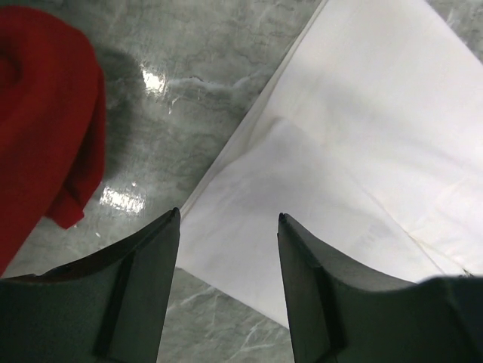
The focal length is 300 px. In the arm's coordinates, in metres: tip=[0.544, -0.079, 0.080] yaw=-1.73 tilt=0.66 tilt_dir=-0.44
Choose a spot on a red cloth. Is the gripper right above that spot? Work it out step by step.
Red cloth: at (53, 103)
Spot straight below the gripper: (214, 188)
Gap right in the image ≈ -0.063 m
Gap up in the image ≈ 0.055 m
Image right, in the arm's axes = (cos(yaw), sin(yaw)) = (cos(-1.73), sin(-1.73)) = (-0.159, -0.987)
Image up, in the arm's axes = (-sin(yaw), cos(yaw)) = (0.987, -0.159)
Move = gap right × image right + gap up × image up = -0.063 × (-0.159, -0.987) + 0.055 × (0.987, -0.159) = (0.064, 0.053) m
Goal = tip + move = (0.544, -0.079) + (0.064, 0.053) = (0.608, -0.026) m
Length of the move = √(0.064² + 0.053²) = 0.083 m
Lined up (within 0.02 m)? 0.083 ≥ 0.02, so no
